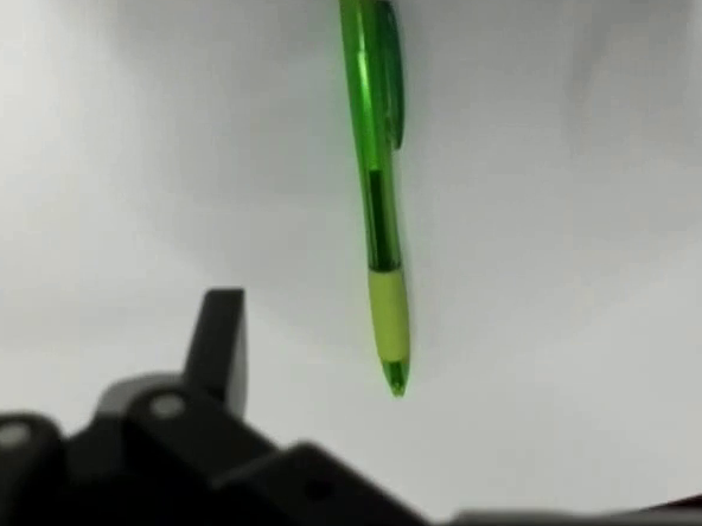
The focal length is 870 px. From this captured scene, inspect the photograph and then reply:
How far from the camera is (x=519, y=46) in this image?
0.247m

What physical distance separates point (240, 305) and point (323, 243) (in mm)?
117

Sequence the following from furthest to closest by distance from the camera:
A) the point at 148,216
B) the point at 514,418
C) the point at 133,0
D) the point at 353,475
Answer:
1. the point at 514,418
2. the point at 148,216
3. the point at 133,0
4. the point at 353,475

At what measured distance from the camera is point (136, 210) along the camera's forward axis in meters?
0.245

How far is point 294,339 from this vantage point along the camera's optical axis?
28.1 cm

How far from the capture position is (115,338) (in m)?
0.265

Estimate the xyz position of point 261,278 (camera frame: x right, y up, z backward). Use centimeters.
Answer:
(-2.8, -0.5, -26.7)

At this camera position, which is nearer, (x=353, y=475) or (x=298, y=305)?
(x=353, y=475)

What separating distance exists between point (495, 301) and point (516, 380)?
0.122 feet

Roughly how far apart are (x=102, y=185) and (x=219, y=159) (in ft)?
0.109

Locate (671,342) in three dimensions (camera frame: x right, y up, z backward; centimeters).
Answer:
(11.5, -2.9, -32.1)

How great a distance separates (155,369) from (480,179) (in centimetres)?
11.8

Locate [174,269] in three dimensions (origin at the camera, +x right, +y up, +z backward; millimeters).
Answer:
(-53, -2, -258)

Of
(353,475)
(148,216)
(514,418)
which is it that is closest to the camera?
(353,475)

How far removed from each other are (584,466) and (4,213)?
23.4cm

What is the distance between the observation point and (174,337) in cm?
27.0

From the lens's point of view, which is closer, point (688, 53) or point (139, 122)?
point (139, 122)

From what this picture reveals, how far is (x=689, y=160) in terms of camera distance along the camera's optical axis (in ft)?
0.920

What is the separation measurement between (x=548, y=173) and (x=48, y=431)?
0.196m

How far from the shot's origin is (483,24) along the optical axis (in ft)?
0.790

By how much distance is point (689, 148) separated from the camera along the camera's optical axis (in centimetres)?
27.8

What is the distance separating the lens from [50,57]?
0.715 feet

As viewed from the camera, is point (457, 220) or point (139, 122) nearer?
point (139, 122)
